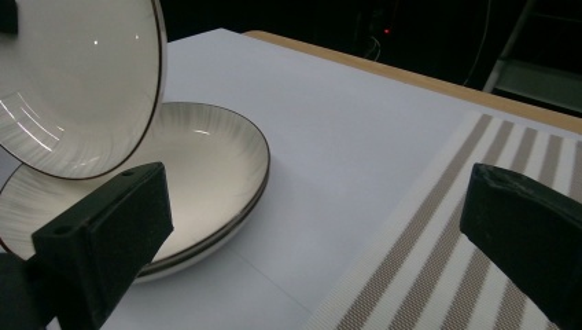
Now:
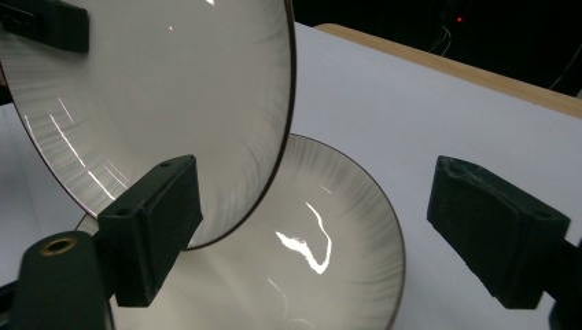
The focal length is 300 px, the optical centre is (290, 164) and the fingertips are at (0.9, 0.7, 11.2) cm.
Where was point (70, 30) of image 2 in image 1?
[3, 16]
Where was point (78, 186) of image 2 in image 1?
[15, 142]
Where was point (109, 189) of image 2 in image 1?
[43, 142]
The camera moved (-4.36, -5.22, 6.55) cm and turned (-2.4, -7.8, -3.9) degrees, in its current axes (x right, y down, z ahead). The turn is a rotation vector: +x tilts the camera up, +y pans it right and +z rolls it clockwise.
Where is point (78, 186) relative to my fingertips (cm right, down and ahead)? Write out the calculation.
Same point in image 1: (15, 142)
Lens distortion: small
Corrected for the turn = (15, 142) rotated by (2.4, 7.8, 3.9) degrees = (83, 117)
Shift in y = 117 - 186 = -69 px
Pixels from centre = 117 - 164 = -47 px
Depth = (focal length * move down - pixels from centre * move ahead) / shift = (300 * (-5.22) - (-47) * 6.55) / (-69) = (-1566 - (-307.85)) / (-69) = -1258.15 / (-69) = 18.2 cm
Right of the camera: about -13.0 cm
Down from the camera: about 1.3 cm
From the fingertips = (right, down, depth) - fingertips = (-13.0, 1.3, 18.2) - (0.9, 0.7, 11.2) = (-13.9, 0.6, 7.0) cm
Between the fingers? no
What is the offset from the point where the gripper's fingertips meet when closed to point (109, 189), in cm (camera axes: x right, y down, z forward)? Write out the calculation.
Same point in image 1: (43, 142)
Lens distortion: small
Corrected for the turn = (43, 142) rotated by (2.4, 7.8, 3.9) degrees = (106, 118)
Shift in y = 118 - 189 = -71 px
Pixels from centre = 118 - 164 = -46 px
Depth = (focal length * move down - pixels from centre * move ahead) / shift = (300 * (-5.22) - (-46) * 6.55) / (-71) = (-1566 - (-301.3)) / (-71) = -1264.7 / (-71) = 17.8 cm
Right of the camera = (x - centre x) * depth / focal length = (109 - 290) * 17.8 / 300 = -10.7 cm
Down from the camera = (y - centre y) * depth / focal length = (189 - 164) * 17.8 / 300 = 1.5 cm
From the fingertips = (right, down, depth) - fingertips = (-10.7, 1.5, 17.8) - (0.9, 0.7, 11.2) = (-11.6, 0.8, 6.6) cm
Between the fingers? no
